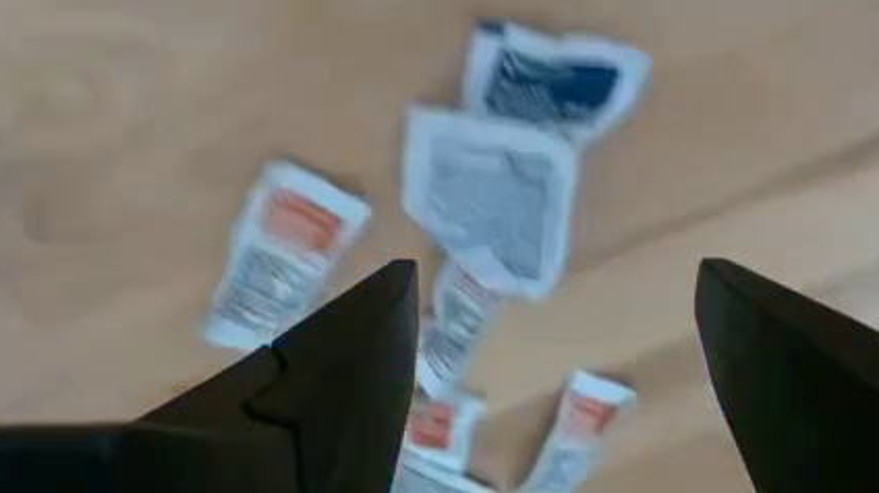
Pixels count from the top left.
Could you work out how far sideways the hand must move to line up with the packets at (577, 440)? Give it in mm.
19mm to the right.
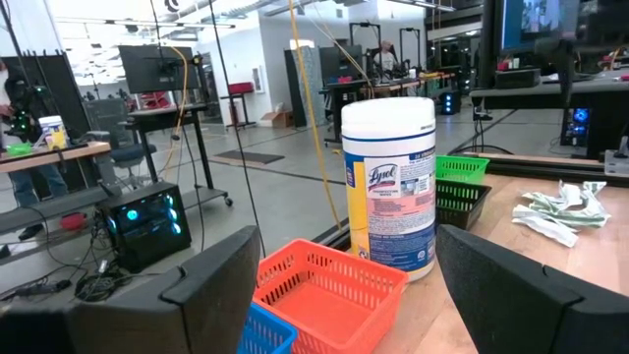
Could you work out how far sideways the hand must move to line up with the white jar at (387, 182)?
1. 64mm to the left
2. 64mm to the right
2
